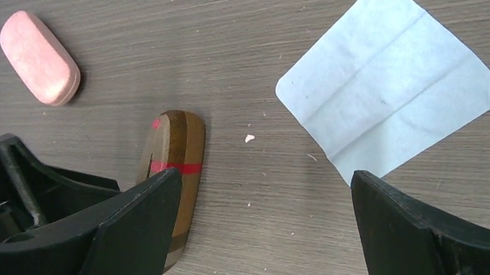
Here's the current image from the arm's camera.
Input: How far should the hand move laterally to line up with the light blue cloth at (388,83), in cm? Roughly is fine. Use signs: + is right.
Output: 10
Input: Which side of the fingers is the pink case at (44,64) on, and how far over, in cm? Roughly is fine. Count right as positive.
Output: -27
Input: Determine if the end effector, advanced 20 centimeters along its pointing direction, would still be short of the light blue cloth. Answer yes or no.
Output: no
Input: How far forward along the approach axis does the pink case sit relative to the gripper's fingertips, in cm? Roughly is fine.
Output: 25
